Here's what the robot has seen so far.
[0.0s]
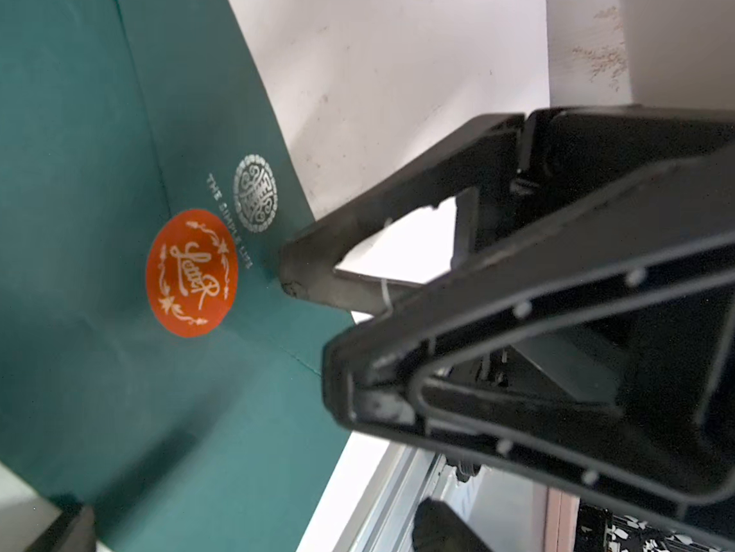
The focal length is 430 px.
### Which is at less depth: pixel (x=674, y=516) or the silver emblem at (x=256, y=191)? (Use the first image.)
Pixel (x=674, y=516).

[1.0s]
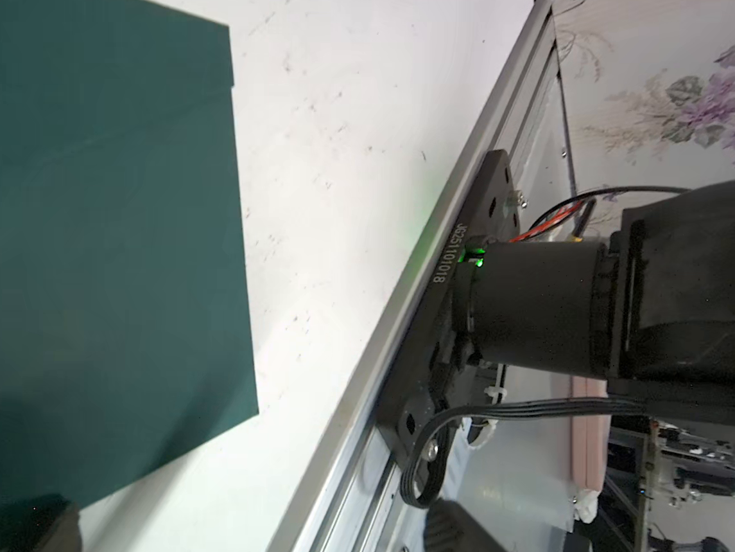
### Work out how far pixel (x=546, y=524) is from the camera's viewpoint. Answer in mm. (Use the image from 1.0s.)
510 millimetres.

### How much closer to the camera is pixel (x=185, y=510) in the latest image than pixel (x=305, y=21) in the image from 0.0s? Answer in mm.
29 millimetres.

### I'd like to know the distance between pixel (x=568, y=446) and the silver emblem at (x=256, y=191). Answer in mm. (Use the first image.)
93 millimetres.

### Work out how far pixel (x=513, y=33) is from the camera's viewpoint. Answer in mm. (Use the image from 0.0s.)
366 millimetres.

